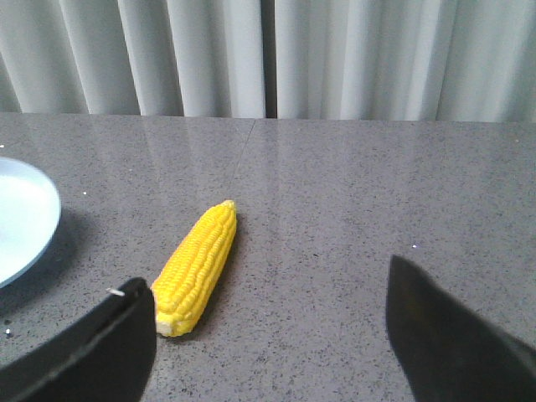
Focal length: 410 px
Of the two candidates, the corn and the plate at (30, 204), the one nearest the TCP is the corn.
